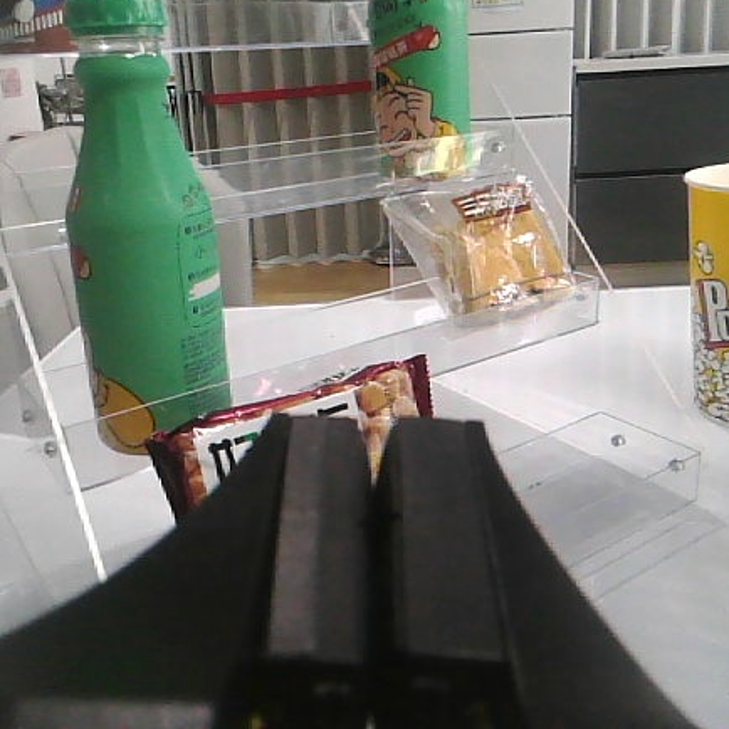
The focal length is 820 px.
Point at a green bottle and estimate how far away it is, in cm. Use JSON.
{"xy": [143, 259], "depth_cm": 36.0}
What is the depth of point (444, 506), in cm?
9.2
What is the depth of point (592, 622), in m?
0.077
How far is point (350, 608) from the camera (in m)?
0.077
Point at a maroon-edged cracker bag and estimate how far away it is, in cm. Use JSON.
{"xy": [377, 398], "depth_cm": 39.3}
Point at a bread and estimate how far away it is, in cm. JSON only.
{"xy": [503, 244], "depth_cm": 51.3}
